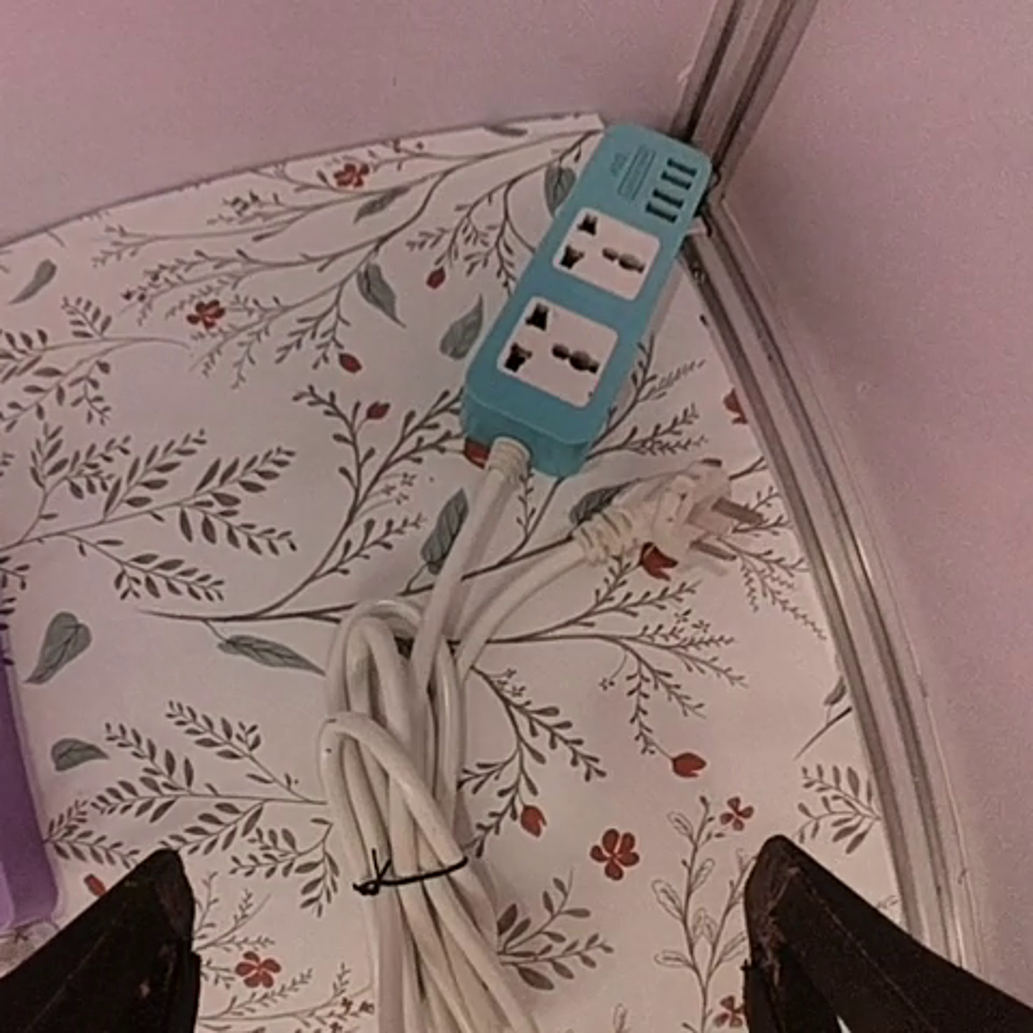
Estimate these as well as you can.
Operator: Width of the teal power strip please. Reply in plain English.
Robot: In reality, the teal power strip is 4.8 centimetres wide.
Operator: Let me know the depth of the teal power strip. Reply in plain English.
Robot: Seen from the camera, the teal power strip lies at a depth of 24.4 centimetres.
